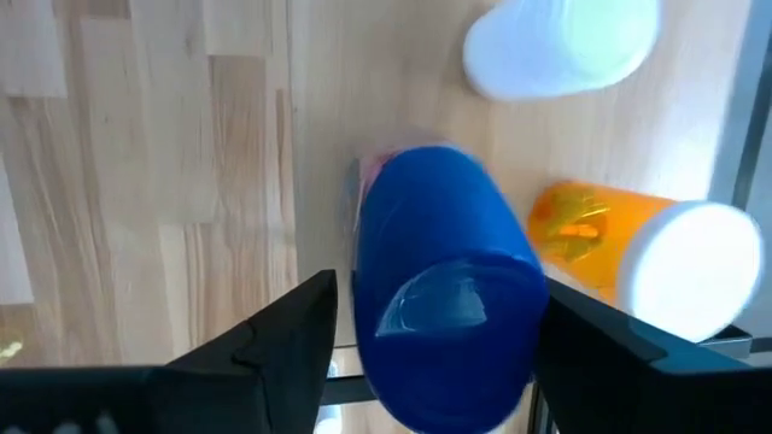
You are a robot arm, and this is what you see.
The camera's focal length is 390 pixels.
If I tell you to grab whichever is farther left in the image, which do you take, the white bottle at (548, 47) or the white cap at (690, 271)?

the white bottle

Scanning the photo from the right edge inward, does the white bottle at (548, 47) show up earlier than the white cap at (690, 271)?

no

